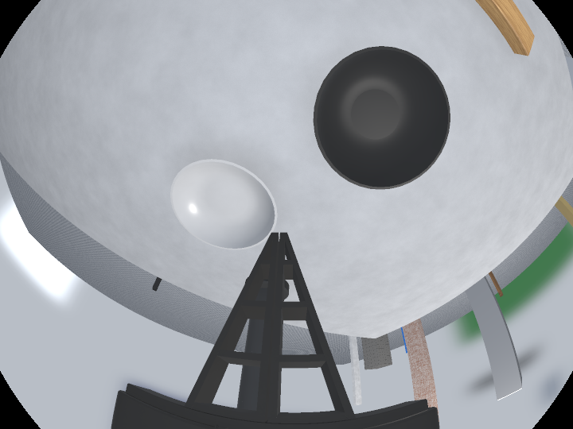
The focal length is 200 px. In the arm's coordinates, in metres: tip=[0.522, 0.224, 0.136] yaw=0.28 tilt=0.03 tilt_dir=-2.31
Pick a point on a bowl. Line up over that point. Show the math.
Bowl: pixel (223, 204)
Where the gripper would land: (287, 166)
Error right in the picture: about -0.087 m
Error up in the picture: about -0.052 m
Picture right, in the arm's axes = (cos(yaw), sin(yaw)) = (cos(0.28), sin(0.28)) = (0.961, 0.276)
Picture up, in the arm's axes = (-sin(yaw), cos(yaw)) = (-0.276, 0.961)
Move = error right * picture right + error up * picture up = -0.087 * (0.961, 0.276) + (-0.052) * (-0.276, 0.961) = (-0.069, -0.074) m
Target = tip + move = (0.522, 0.224) + (-0.069, -0.074) = (0.453, 0.150) m
Length of the move = sqrt((-0.069)^2 + (-0.074)^2) = 0.101 m
Lined up to begin with (within 0.02 m)? 0.101 >= 0.02, so no
